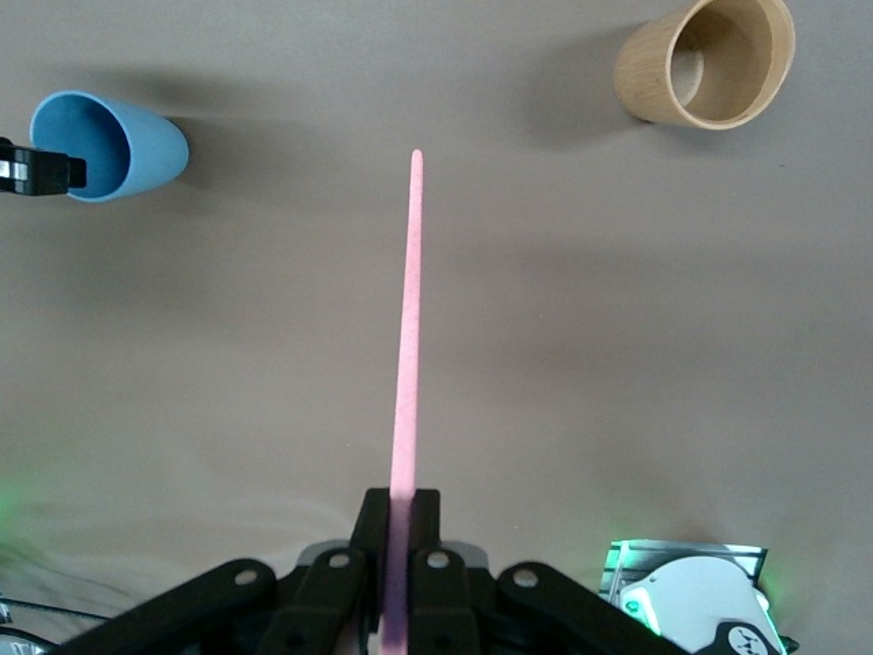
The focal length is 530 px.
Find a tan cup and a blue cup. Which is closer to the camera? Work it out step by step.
Tan cup: at (704, 67), depth ≈ 43.7 cm
Blue cup: at (134, 139), depth ≈ 38.8 cm
Compare the depths: 38.8 < 43.7
Closer to the camera: blue cup
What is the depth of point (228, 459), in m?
0.632
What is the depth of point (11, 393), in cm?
60.4
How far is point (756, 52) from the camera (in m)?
0.360
